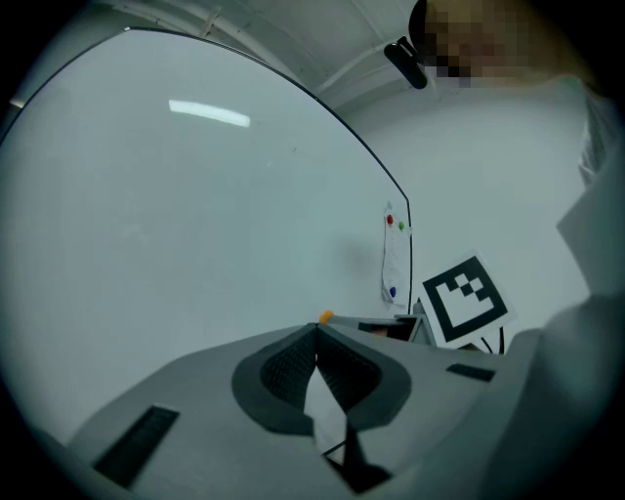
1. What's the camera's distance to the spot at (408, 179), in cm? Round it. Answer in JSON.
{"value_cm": 84}
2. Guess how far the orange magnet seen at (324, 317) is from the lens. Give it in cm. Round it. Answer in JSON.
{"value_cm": 22}
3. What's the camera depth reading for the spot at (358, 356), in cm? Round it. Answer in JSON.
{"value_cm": 6}
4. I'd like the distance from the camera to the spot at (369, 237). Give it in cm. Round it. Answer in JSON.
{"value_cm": 34}
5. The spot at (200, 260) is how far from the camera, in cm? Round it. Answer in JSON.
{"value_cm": 13}
